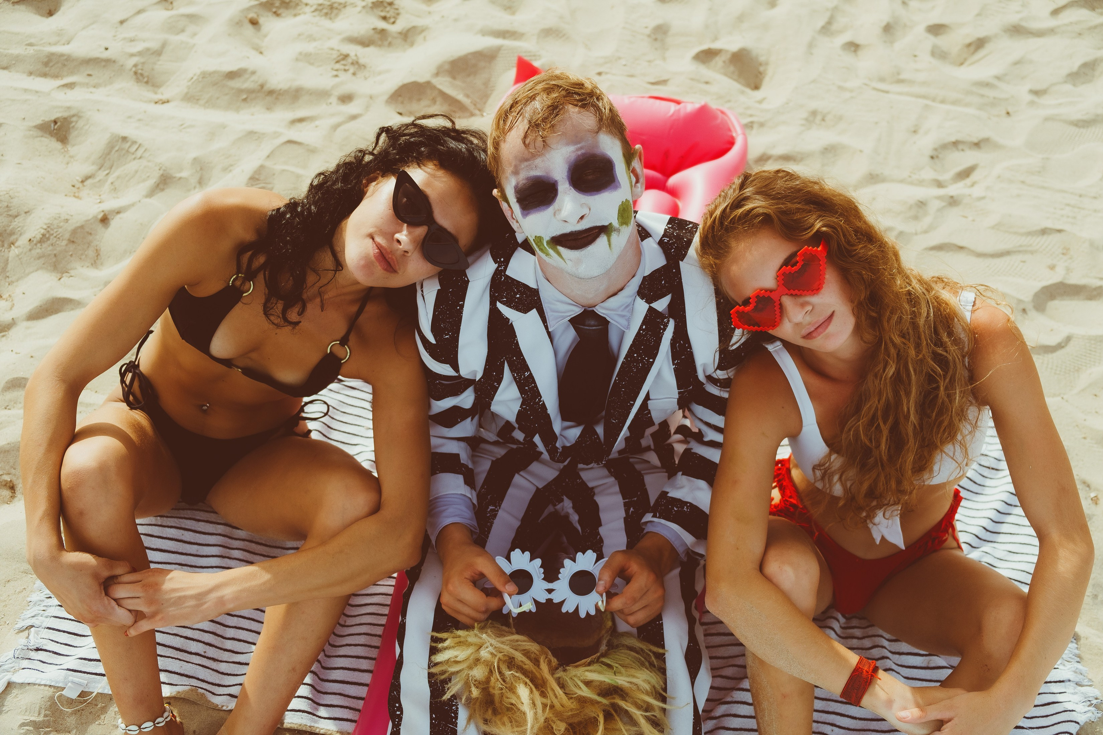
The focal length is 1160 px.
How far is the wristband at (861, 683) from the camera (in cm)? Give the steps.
Edge pixels: (870, 660), (849, 702)
Actual size ≈ 5.9 cm
Size in the image = √((870 - 849)² + (702 - 660)²) = 47 px
Distance = focal length · actual size / size in the image = 1160 · 5.9 / 47 = 145.6 cm
